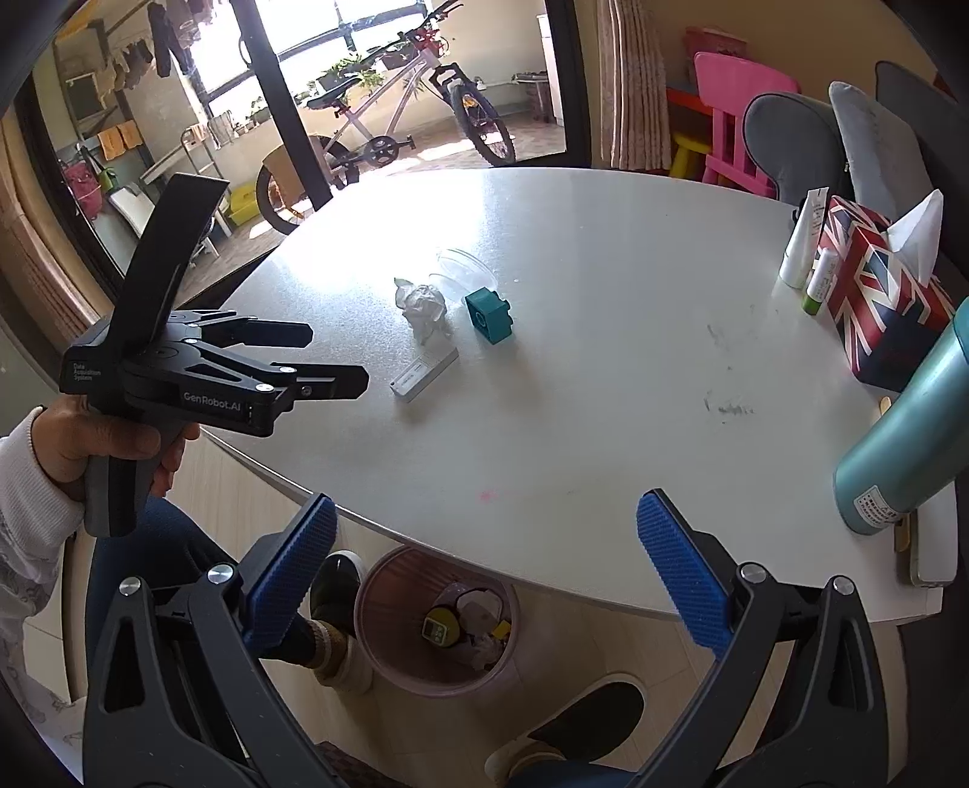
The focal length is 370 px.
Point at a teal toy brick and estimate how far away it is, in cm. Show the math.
Position in the image: (486, 307)
Endpoints: (478, 289), (503, 339)
Size in the image = √((503 - 478)² + (339 - 289)²) = 56 px
Actual size ≈ 4.3 cm
Depth = focal length · actual size / size in the image = 370 · 4.3 / 56 = 28.4 cm
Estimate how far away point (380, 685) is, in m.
0.496
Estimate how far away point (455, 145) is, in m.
2.033
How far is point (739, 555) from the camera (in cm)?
16.2
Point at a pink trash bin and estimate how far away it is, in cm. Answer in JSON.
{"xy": [401, 587], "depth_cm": 48.7}
